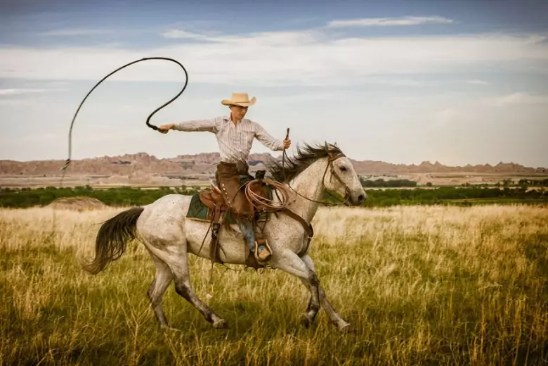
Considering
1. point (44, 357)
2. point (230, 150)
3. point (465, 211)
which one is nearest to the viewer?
point (44, 357)

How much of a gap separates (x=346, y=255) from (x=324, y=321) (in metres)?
5.27

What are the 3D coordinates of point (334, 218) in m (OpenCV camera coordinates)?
(2.60, 1.52, 24.14)

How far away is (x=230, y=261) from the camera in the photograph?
25.1ft

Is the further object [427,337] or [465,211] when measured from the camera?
[465,211]

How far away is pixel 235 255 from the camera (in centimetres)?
756

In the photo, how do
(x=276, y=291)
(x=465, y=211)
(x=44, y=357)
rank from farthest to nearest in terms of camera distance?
(x=465, y=211), (x=276, y=291), (x=44, y=357)

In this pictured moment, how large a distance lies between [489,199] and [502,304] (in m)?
44.6

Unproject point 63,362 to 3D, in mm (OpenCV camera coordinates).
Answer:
(-2291, 1947, 6152)

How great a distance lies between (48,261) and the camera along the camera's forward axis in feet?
38.1

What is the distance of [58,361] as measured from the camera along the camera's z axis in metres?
6.07

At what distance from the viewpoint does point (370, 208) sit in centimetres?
3525

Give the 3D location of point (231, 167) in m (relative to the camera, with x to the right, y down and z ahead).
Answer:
(-0.57, -0.21, 7.61)

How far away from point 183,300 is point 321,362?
3.49 metres

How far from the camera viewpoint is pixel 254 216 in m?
7.37

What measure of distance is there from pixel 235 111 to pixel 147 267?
5201 millimetres

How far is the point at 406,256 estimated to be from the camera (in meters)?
12.7

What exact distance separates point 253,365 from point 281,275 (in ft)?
14.5

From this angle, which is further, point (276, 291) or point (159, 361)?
point (276, 291)

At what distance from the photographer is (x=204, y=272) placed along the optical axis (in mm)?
10789

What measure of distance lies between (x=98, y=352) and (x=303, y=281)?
2.65 m

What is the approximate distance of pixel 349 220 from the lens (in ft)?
74.8

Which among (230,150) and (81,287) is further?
(81,287)
